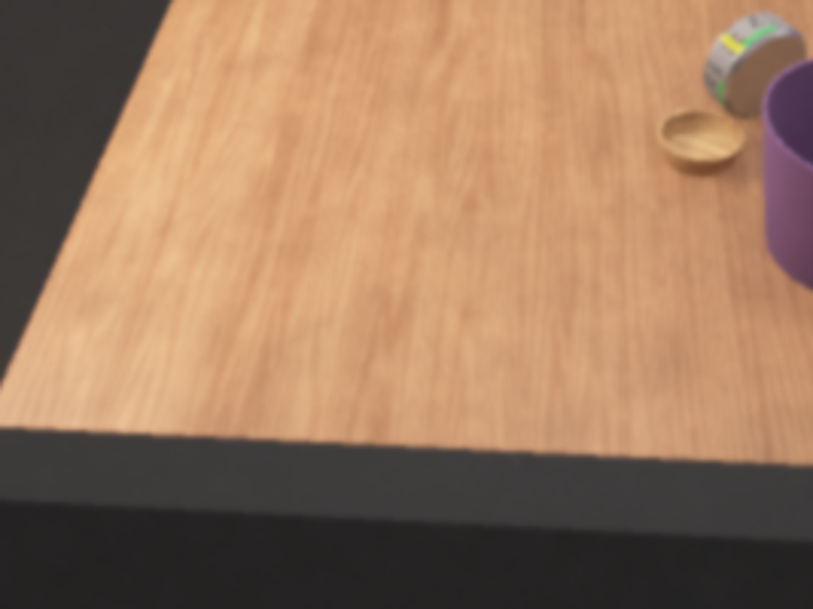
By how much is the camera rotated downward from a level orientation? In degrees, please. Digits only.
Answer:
45
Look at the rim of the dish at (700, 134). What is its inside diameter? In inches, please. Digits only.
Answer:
2.5
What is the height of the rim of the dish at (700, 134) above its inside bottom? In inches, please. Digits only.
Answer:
0.7
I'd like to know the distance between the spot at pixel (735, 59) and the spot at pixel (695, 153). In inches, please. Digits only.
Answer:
3.2
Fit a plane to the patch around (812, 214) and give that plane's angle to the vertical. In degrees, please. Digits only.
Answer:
9
